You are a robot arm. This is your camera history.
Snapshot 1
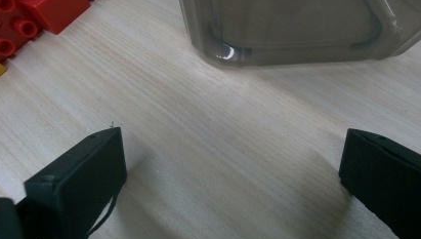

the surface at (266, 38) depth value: 13 centimeters.
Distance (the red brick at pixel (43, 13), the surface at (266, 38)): 13 centimeters.
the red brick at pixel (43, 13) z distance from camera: 12 centimeters.
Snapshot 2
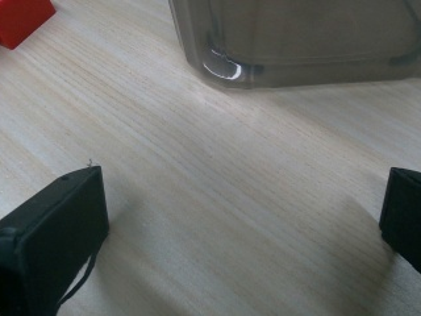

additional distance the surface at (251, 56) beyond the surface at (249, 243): 4 centimeters.
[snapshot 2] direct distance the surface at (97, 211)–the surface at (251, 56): 9 centimeters.
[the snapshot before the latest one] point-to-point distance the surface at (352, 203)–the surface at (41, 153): 14 centimeters.
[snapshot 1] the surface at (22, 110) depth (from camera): 11 centimeters.
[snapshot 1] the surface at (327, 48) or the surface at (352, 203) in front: The surface at (352, 203).
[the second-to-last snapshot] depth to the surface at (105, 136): 7 centimeters.
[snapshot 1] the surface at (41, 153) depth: 10 centimeters.
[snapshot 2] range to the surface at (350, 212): 10 centimeters.
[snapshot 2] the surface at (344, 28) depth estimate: 14 centimeters.
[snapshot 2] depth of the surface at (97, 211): 7 centimeters.
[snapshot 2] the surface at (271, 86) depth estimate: 12 centimeters.
